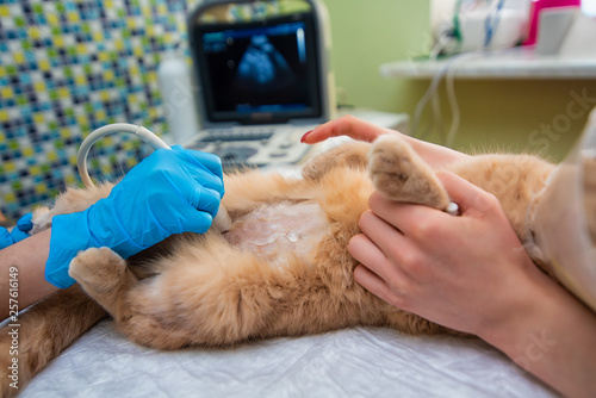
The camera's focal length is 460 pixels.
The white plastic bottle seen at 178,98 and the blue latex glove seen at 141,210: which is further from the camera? The white plastic bottle.
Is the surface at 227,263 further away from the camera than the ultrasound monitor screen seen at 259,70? No.
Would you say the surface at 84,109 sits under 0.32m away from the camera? No.
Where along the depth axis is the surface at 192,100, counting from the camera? 0.887m.
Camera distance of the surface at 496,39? 0.830m.
